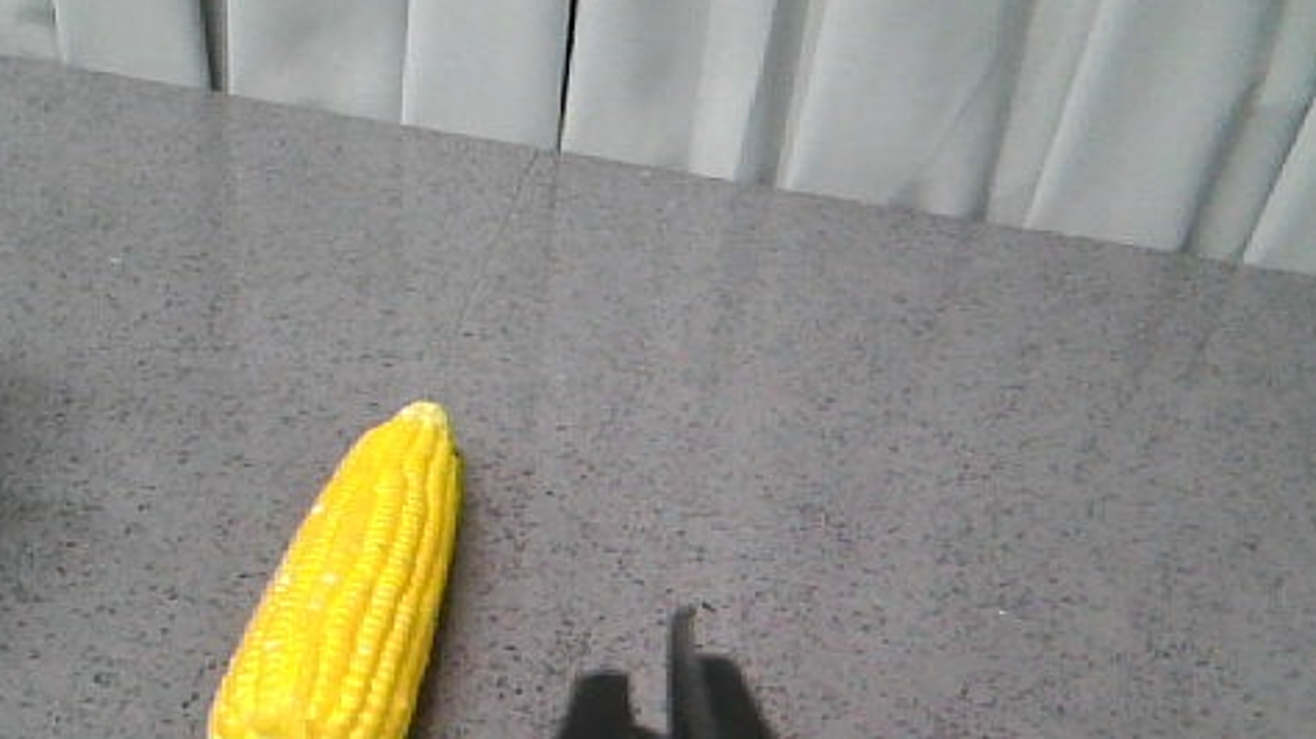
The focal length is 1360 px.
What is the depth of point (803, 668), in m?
0.458
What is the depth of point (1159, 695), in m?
0.469
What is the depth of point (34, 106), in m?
0.736
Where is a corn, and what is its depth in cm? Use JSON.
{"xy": [315, 707], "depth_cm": 35.7}
